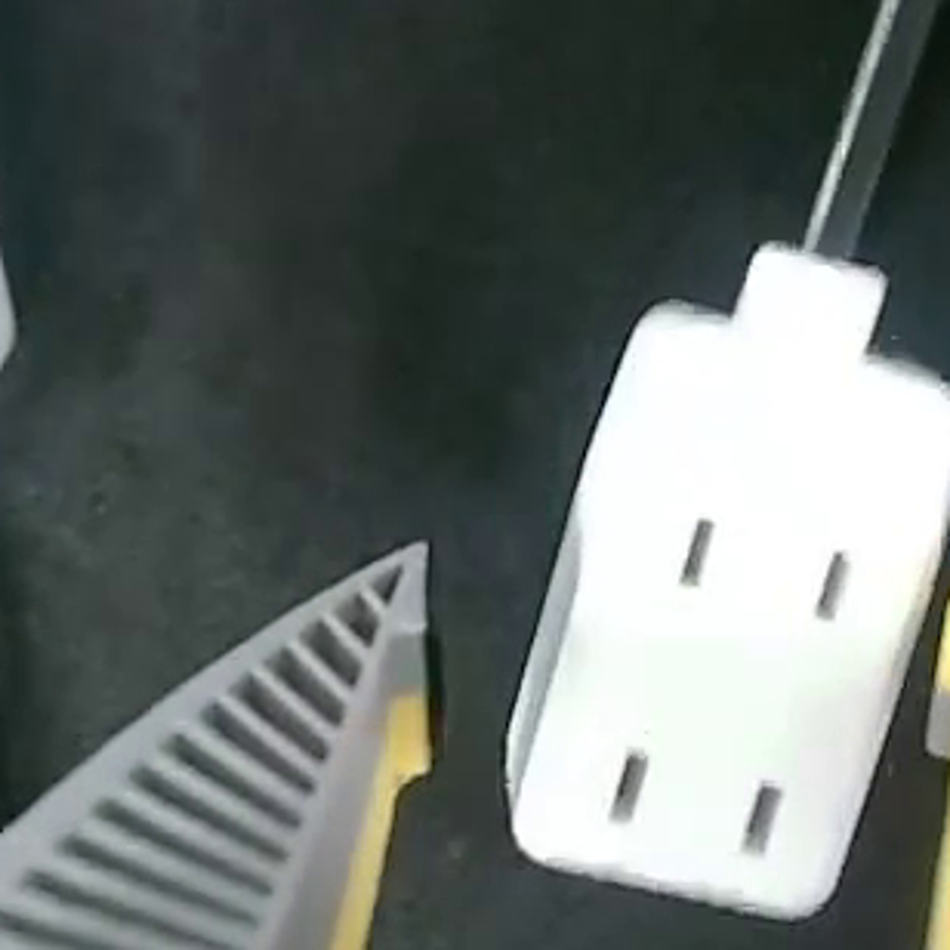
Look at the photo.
Question: Tell me how wide the white plug at (769, 479) is.
(A) 66 mm (B) 145 mm (C) 30 mm (D) 14 mm
Answer: C

Question: Give me the longest visible dimension of the white plug at (769, 479).
(A) 106 mm (B) 56 mm (C) 30 mm
Answer: B

Question: Could you estimate how far the white plug at (769, 479) is from the camera?
(A) 116 mm (B) 213 mm (C) 63 mm
Answer: A

